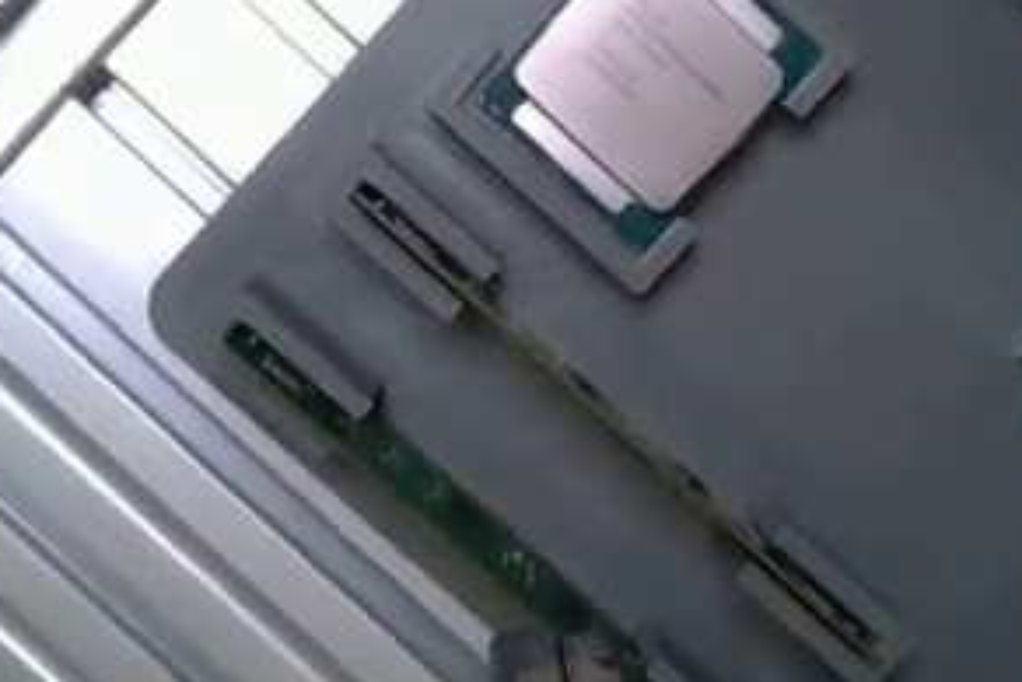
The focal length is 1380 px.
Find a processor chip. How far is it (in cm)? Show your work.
Position in the image: (642, 71)
Endpoints: (570, 5), (732, 150)
Span in the image = √((732 - 570)² + (150 - 5)²) = 217 px
True span ≈ 4.2 cm
Distance = focal length · true span / span in the image = 1380 · 4.2 / 217 = 26.7 cm
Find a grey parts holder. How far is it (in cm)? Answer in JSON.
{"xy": [820, 358], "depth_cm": 28.7}
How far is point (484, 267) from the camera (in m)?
0.26
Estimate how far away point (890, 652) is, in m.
0.27
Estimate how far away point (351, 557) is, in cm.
30.0
